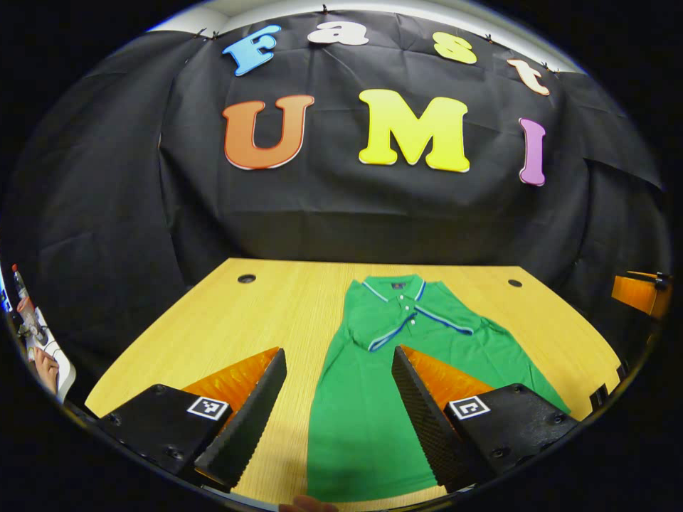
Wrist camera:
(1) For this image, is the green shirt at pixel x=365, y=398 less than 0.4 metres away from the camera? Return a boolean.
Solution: True
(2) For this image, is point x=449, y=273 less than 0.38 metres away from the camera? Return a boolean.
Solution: False
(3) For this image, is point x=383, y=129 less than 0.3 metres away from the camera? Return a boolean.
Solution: False
